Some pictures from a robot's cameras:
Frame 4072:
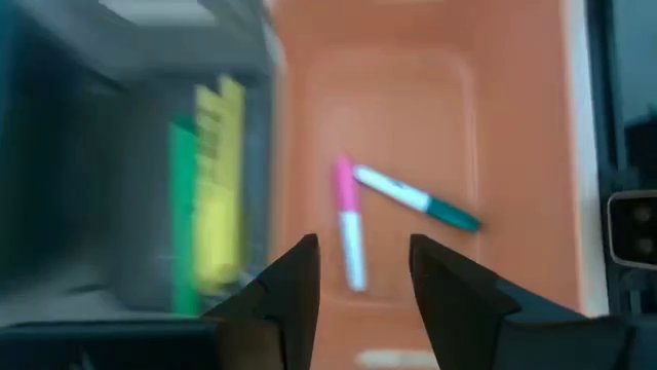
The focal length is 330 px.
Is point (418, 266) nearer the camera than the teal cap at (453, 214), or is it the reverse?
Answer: point (418, 266)
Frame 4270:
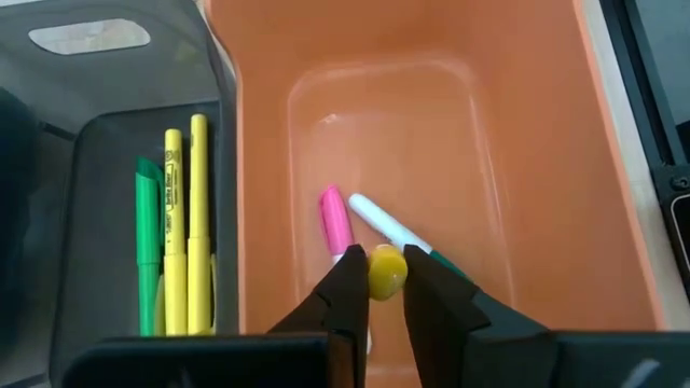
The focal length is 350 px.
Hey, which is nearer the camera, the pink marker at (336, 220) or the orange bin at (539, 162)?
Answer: the orange bin
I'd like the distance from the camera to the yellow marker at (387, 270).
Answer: ~92 mm
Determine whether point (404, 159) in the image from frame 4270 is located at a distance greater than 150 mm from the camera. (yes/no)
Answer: yes
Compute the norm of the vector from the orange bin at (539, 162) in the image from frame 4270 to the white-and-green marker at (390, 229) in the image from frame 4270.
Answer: ~77 mm
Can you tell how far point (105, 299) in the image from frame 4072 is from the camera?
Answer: ~227 mm
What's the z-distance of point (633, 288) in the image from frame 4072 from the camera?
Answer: ~210 mm
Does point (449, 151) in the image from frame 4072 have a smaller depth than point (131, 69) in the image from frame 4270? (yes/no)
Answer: no
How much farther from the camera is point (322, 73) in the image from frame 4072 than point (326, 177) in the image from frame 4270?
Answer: 33 mm
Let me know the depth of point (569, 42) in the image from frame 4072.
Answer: ~153 mm
